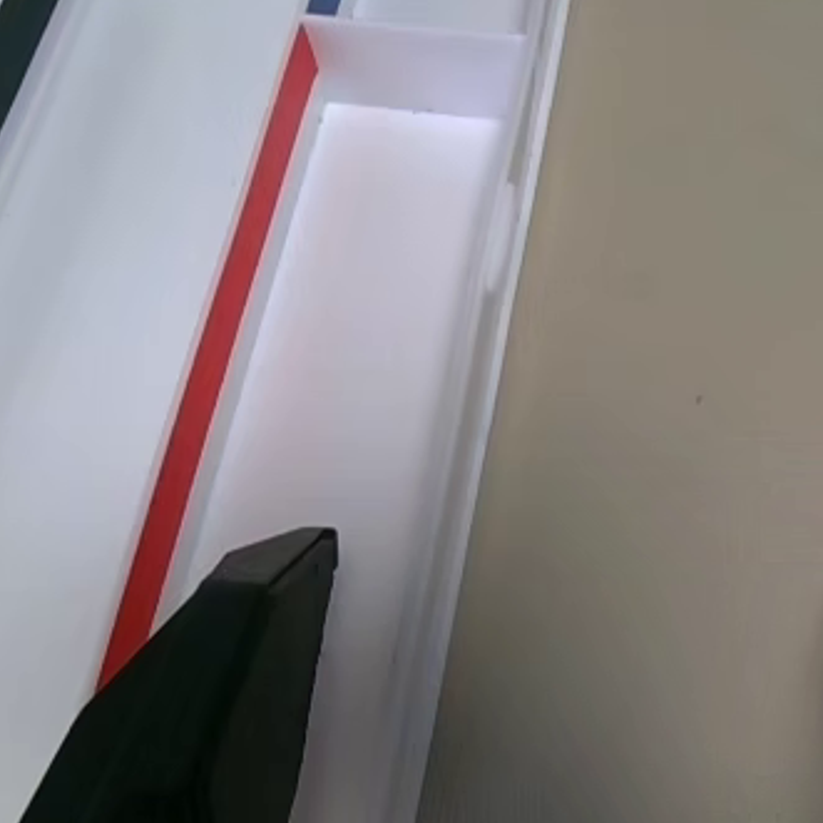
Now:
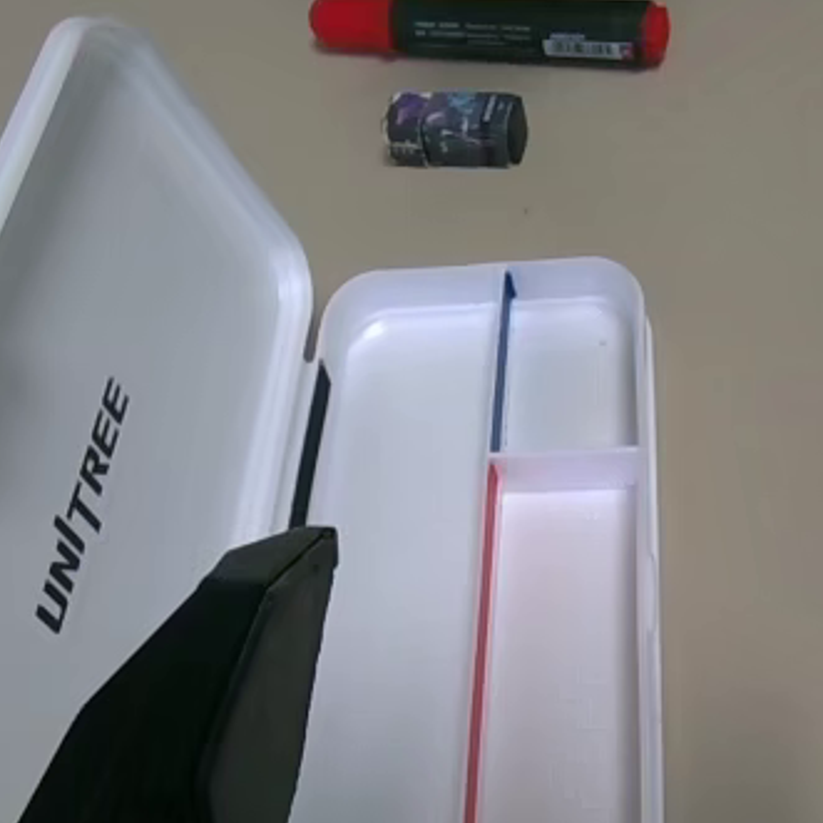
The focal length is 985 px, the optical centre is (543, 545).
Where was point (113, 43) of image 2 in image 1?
out of view
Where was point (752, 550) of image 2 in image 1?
out of view
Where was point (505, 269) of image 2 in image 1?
out of view
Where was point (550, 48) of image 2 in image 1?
out of view
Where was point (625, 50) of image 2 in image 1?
out of view
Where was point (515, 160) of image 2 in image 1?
out of view
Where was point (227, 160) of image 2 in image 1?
out of view
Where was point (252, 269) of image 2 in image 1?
out of view
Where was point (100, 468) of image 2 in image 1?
out of view
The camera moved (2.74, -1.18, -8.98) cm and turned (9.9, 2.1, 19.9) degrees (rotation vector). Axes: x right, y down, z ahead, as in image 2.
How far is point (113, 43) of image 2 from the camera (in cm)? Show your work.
In image 1: out of view, so can't triangulate
Depth by eye ≈ 20.2 cm
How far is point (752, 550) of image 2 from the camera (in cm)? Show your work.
In image 1: out of view, so can't triangulate
Depth by eye ≈ 22.6 cm
